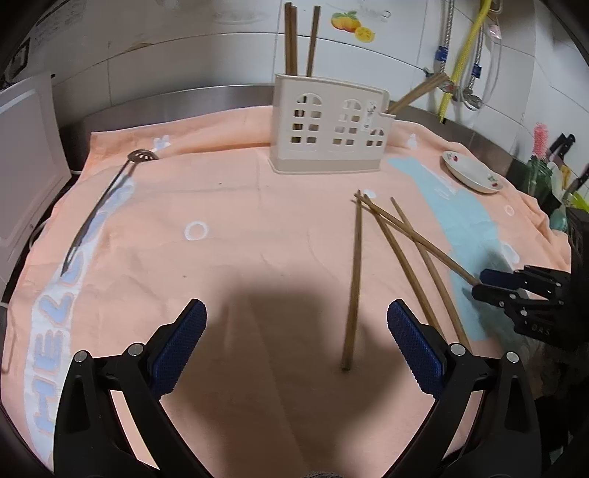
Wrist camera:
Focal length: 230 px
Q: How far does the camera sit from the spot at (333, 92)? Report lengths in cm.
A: 24.6 centimeters.
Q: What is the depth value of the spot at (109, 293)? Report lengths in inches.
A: The camera is 5.7 inches from the spot at (109, 293).
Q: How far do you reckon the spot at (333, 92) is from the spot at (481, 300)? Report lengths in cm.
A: They're about 29.9 centimeters apart.
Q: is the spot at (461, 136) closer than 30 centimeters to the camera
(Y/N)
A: N
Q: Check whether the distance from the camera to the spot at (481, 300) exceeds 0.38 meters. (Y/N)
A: N
